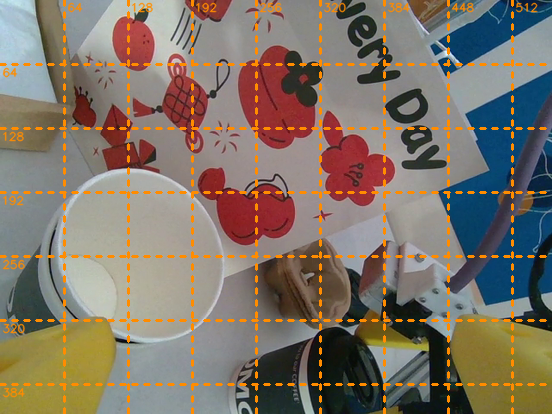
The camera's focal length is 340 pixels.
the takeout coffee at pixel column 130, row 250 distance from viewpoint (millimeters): 227
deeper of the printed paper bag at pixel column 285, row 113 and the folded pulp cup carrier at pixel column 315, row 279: folded pulp cup carrier
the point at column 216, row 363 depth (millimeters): 313
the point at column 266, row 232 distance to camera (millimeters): 222
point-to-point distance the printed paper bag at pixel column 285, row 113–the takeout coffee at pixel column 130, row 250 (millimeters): 136
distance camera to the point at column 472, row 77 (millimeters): 791
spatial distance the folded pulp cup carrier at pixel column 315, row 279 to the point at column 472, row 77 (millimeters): 673
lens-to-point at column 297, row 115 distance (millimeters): 193
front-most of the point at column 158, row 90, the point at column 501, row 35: point at column 158, row 90
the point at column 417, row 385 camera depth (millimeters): 599
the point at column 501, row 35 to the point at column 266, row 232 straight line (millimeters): 851
